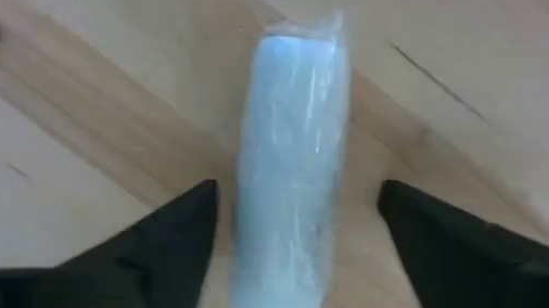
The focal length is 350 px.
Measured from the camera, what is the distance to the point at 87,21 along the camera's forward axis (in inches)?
4.28

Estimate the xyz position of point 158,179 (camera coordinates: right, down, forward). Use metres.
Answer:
(-0.037, 0.008, 0.115)

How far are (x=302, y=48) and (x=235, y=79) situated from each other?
0.031 metres

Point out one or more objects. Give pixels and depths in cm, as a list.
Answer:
- small white bottle (291, 174): 8.8 cm

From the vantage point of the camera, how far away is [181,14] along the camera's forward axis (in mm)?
105

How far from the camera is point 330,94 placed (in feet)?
0.276

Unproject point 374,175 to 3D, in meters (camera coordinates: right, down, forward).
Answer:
(0.030, 0.006, 0.107)

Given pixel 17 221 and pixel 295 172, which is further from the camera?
pixel 17 221

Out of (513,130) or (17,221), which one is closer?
(513,130)

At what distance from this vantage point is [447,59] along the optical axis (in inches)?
3.90

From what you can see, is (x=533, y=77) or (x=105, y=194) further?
(x=105, y=194)

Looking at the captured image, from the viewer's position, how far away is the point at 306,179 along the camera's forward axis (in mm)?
89

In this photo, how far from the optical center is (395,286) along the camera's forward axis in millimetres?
113

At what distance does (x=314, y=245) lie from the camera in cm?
9.5

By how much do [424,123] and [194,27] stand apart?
7.4 centimetres

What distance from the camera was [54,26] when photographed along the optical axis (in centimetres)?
11.0

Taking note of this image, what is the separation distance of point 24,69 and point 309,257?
0.108m
